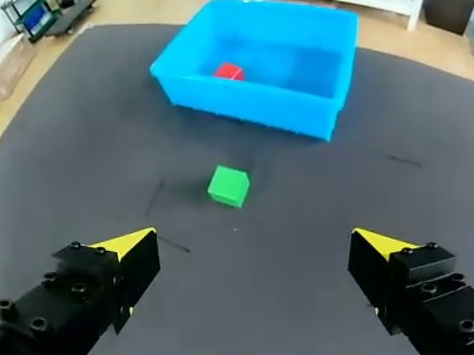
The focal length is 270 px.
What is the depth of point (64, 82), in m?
0.44
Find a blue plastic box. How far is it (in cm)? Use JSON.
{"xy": [292, 49], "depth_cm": 38.4}
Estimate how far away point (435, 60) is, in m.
1.29
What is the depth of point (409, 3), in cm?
137.8
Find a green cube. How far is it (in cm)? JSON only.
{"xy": [228, 188], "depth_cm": 25.4}
